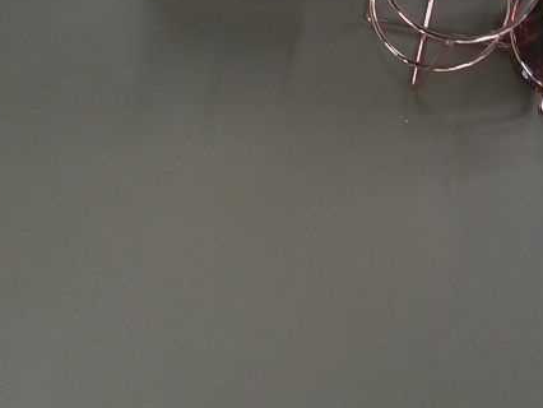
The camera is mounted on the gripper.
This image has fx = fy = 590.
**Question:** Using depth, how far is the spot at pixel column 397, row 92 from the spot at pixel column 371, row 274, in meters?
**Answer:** 0.129m

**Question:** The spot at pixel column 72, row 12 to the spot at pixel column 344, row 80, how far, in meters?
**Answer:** 0.205m

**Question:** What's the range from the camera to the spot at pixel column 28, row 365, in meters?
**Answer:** 0.429m

